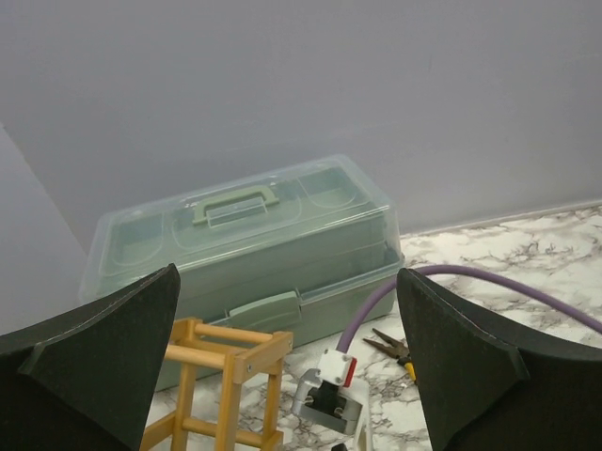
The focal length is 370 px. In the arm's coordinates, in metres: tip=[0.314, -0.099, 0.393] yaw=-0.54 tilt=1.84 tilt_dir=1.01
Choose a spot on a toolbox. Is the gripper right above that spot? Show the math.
Toolbox: pixel (283, 249)
Spot straight below the gripper: (312, 421)
Error right in the image ~ -0.038 m
Error up in the image ~ 0.254 m
Image right, in the arm's axes = (cos(yaw), sin(yaw)) = (cos(-0.54), sin(-0.54)) = (0.858, -0.514)
Image up, in the arm's axes = (-sin(yaw), cos(yaw)) = (0.514, 0.858)
Move = error right * image right + error up * image up = -0.038 * (0.858, -0.514) + 0.254 * (0.514, 0.858) = (0.098, 0.237) m
Target = tip + move = (0.314, -0.099) + (0.098, 0.237) = (0.412, 0.138) m
Distance to move = sqrt(0.098**2 + 0.237**2) = 0.256 m
Lined up (within 0.02 m)? 0.256 >= 0.02, so no
